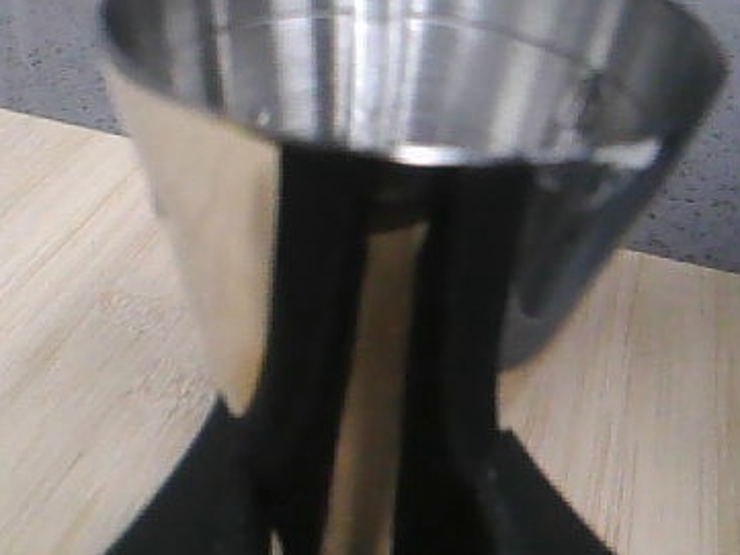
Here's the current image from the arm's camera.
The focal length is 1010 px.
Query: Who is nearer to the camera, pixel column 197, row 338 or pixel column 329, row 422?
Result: pixel column 329, row 422
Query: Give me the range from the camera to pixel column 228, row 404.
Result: 88 mm
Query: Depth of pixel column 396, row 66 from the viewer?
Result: 124 mm
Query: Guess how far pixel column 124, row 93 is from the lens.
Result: 82 mm
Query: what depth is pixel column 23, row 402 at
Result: 213 mm
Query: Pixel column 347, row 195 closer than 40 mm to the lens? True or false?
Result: false
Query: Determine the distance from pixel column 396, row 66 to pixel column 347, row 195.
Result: 63 mm
